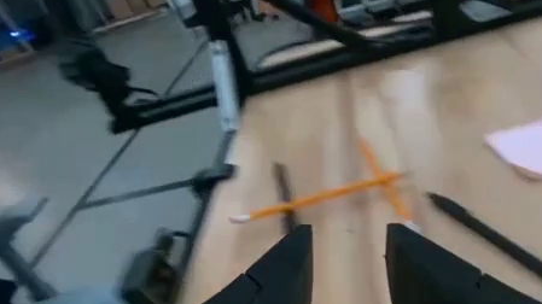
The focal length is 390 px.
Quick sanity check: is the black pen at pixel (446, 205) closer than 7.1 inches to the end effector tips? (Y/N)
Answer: N.
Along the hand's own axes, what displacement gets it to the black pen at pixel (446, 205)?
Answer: Right 4.3 inches; down 3.6 inches; forward 8.4 inches.
